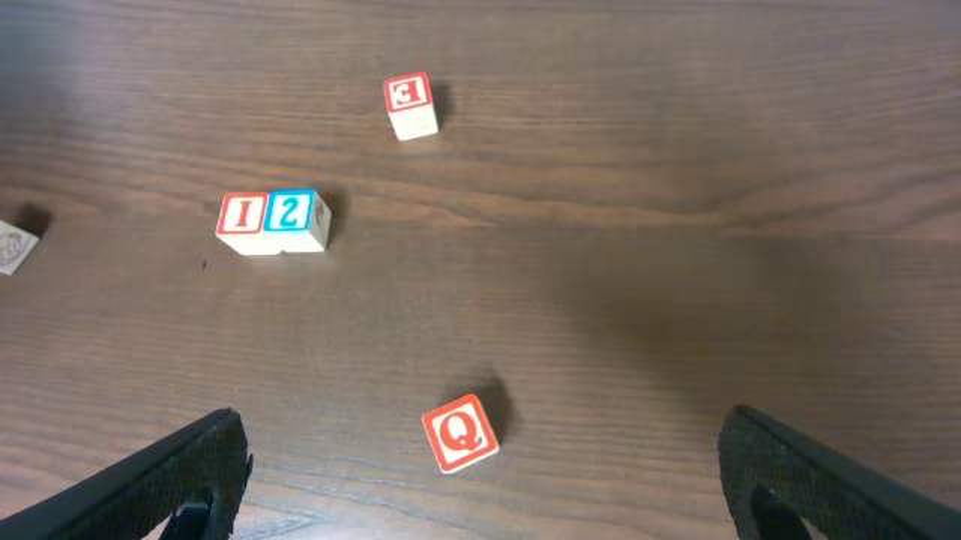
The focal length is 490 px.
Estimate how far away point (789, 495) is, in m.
0.071
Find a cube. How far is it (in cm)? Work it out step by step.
Location: (409, 96)
Edges: (403, 75), (417, 136)
Size in pixels = sqrt((417 - 403)**2 + (136 - 75)**2) = 63 px
Physical size ~ 4.1 cm
Distance = focal length * physical size / size in pixels = 490 * 4.1 / 63 = 31.9 cm
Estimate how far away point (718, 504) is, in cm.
24.5
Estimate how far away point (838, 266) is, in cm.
28.5
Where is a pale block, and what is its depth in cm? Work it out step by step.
Location: (242, 234)
Edges: (248, 192), (248, 254)
Size in pixels = 254 - 192 = 62 px
Physical size ~ 3.9 cm
Distance = focal length * physical size / size in pixels = 490 * 3.9 / 62 = 30.8 cm
